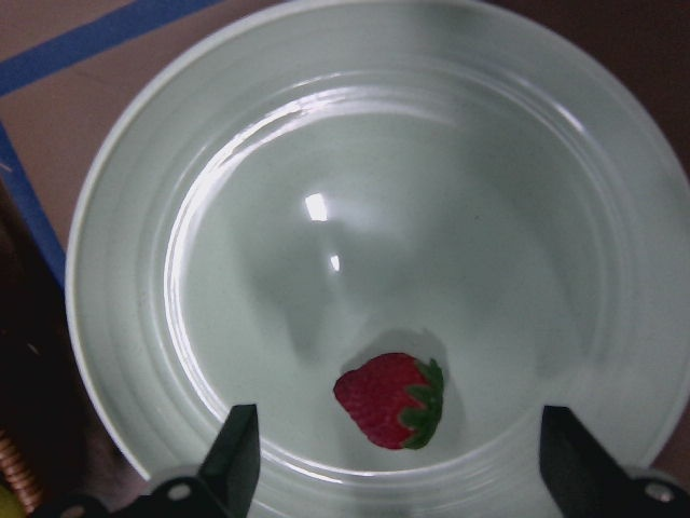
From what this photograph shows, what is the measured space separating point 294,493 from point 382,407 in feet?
0.20

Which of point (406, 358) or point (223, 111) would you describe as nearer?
point (223, 111)

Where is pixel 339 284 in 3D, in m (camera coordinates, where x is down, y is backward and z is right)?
(0.009, -0.174, -0.005)

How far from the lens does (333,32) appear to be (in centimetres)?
13.7

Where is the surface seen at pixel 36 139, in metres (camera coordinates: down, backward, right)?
(-0.041, -0.172, -0.109)

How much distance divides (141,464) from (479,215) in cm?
14.5

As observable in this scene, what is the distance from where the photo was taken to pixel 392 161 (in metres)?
0.16

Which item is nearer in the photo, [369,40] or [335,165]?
[369,40]

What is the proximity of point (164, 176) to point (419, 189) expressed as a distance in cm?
8.0

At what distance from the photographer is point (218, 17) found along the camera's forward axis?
155mm

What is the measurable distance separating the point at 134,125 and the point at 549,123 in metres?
0.12

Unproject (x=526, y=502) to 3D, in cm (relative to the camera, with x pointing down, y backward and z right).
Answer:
(8.9, -18.3, 6.3)

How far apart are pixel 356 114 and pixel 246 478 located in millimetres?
106

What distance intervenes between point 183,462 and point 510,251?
0.14 m

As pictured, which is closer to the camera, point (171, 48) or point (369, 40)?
point (369, 40)

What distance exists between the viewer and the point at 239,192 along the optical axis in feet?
0.54

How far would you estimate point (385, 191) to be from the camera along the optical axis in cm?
16.2

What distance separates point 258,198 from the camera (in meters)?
0.17

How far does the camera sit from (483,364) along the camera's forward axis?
178 millimetres

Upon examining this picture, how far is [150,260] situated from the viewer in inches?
6.63

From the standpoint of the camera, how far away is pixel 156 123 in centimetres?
14.6
